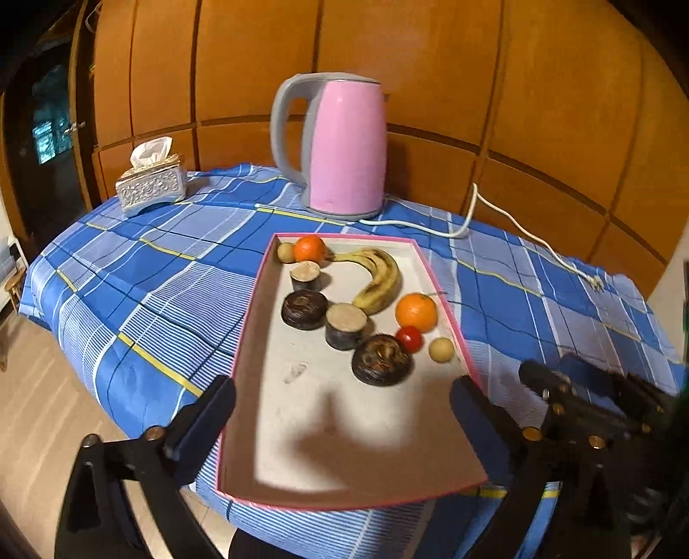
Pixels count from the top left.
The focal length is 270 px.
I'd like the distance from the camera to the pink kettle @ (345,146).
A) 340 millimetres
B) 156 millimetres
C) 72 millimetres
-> A
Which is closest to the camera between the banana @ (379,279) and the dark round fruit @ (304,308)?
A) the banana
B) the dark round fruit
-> B
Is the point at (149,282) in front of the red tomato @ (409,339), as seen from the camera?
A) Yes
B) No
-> B
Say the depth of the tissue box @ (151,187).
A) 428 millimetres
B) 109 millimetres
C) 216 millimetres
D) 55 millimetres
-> A
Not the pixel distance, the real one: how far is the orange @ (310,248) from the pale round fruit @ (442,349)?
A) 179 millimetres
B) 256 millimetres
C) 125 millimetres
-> A
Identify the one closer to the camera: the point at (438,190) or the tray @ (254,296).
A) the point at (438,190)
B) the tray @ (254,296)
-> B
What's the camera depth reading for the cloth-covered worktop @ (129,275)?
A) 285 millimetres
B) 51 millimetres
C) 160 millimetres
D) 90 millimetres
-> A
